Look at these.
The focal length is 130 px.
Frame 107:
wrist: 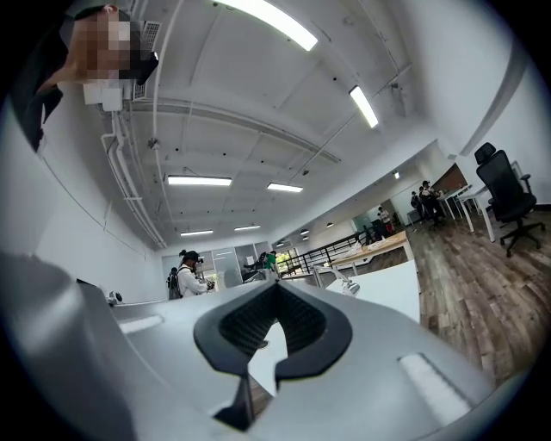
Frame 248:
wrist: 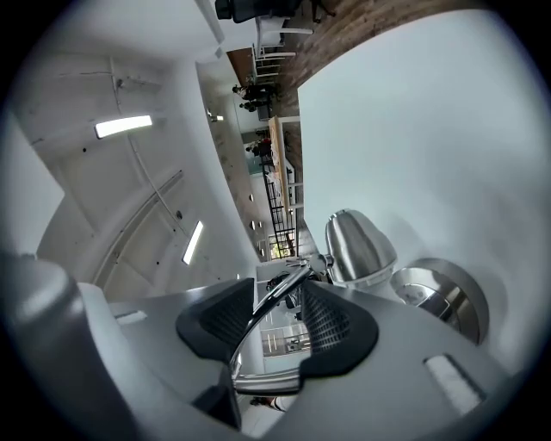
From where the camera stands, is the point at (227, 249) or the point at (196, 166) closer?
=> The point at (196, 166)
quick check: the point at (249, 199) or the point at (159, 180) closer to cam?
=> The point at (159, 180)
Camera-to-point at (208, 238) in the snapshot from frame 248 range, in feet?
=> 15.6 ft
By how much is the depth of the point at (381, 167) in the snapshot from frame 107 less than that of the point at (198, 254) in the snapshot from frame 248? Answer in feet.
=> 3.0 ft
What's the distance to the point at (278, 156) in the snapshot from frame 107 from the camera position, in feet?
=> 11.1 ft
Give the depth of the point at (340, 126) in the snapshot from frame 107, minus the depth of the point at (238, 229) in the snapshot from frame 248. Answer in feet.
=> -7.9 ft
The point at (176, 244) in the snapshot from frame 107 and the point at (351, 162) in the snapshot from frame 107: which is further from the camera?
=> The point at (176, 244) in the snapshot from frame 107
